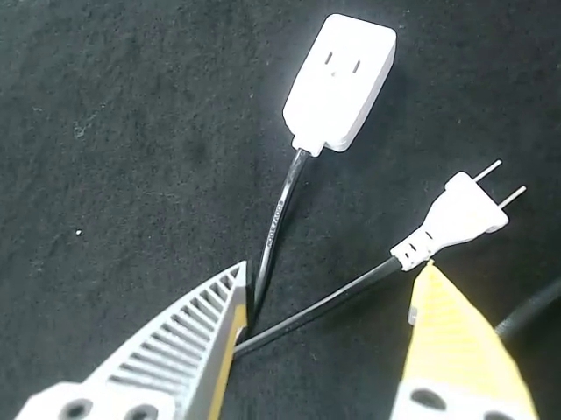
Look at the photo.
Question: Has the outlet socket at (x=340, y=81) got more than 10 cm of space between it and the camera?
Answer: yes

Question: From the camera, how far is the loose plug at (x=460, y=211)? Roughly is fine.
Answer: About 14 cm.

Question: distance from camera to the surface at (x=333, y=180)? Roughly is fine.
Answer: It's 17 cm away.

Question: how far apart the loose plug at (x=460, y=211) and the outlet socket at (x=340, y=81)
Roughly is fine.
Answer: They're about 7 cm apart.

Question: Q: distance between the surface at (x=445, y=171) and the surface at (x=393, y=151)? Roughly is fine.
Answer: Roughly 2 cm in a straight line.

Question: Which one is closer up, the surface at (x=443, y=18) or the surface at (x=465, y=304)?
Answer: Going with the surface at (x=465, y=304).

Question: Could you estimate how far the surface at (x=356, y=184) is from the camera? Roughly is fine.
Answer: Somewhere near 16 cm.

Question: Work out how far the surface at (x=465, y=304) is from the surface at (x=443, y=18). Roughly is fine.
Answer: It's about 13 cm.

